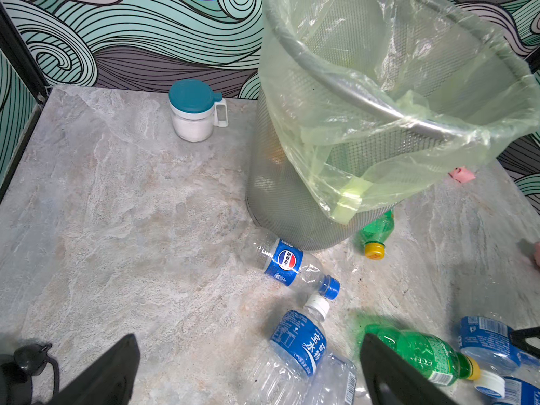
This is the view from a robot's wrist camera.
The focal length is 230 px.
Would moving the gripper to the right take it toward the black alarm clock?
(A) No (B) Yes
A
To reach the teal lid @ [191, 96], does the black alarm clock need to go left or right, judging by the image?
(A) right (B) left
A
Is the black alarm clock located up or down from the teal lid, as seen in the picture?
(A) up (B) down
B
